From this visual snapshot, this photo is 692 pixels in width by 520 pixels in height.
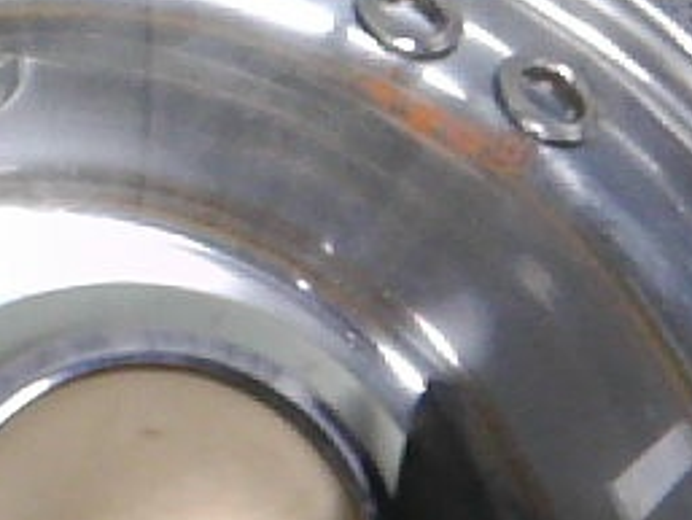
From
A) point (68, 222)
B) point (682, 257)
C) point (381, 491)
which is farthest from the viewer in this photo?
point (68, 222)

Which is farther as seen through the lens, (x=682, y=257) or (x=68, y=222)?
(x=68, y=222)

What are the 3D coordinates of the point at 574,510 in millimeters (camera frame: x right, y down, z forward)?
(37, 41, 226)

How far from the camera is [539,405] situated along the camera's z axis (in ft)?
0.751

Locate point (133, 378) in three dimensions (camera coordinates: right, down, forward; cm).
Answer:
(-1.8, 1.0, 11.1)

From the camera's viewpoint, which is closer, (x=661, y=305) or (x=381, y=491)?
(x=381, y=491)

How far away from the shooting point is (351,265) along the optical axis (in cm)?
24.6

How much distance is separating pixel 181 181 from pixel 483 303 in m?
0.061

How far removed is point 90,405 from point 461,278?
0.130 metres

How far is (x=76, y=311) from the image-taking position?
12.0 centimetres

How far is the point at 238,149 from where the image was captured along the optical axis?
9.31 inches

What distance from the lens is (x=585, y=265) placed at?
0.217m

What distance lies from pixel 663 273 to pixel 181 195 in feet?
0.296

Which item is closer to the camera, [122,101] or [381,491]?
[381,491]

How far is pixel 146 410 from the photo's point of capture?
11.0 centimetres

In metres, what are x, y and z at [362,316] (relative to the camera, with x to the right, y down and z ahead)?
(0.003, 0.011, 0.249)

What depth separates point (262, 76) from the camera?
0.219 metres

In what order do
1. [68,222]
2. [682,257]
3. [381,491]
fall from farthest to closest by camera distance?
[68,222]
[682,257]
[381,491]

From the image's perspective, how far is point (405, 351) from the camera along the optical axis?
246 mm

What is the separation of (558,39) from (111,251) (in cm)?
9.6

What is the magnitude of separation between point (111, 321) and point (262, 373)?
14mm

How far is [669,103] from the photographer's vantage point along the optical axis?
208mm

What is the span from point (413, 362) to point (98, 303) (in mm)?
130
